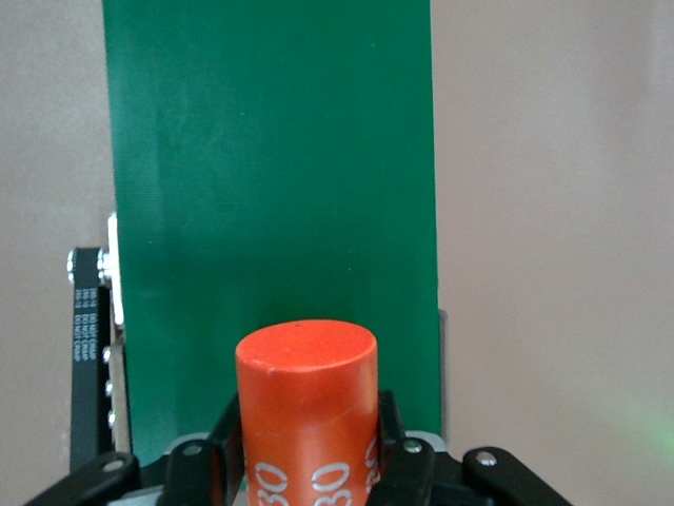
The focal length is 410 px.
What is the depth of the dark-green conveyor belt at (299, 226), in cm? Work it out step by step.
True size ≈ 14.7 cm
Endpoints: (119, 232), (436, 222)
Size in the image = √((436 - 119)² + (232 - 222)²) = 317 px
Depth = focal length · true size / size in the image = 410 · 14.7 / 317 = 19.0 cm
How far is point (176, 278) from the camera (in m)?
0.18
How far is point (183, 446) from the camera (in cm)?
11.6
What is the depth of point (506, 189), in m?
0.31
